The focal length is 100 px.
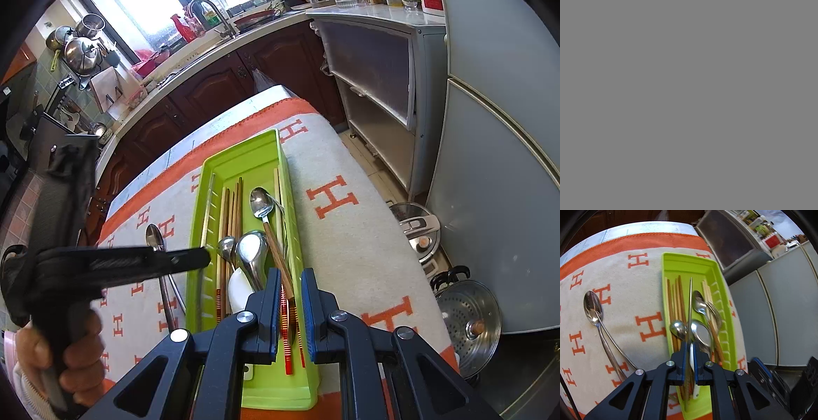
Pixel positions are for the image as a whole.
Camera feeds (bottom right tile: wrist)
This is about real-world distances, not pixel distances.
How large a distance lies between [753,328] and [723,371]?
57.2 cm

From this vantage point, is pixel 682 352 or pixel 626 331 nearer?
pixel 682 352

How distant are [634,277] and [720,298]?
17.9 cm

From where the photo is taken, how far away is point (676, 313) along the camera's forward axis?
17.8 centimetres

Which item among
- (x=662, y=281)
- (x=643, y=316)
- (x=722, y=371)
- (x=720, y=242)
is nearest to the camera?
(x=722, y=371)

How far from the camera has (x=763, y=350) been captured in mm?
451

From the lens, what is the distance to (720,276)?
0.18 meters

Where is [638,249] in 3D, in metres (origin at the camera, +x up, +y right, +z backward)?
(0.169, -0.120, -0.174)

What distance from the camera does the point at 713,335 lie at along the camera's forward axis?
0.595 feet

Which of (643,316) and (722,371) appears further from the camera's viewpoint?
(643,316)

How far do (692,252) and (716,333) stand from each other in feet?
0.72

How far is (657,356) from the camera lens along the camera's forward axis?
15.9 centimetres

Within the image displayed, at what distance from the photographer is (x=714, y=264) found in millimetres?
192

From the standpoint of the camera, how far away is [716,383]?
0.05 m

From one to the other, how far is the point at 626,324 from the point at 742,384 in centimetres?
17.8

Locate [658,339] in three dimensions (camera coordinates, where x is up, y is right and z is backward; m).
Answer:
(-0.034, -0.051, -0.165)

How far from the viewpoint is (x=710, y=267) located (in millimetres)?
203
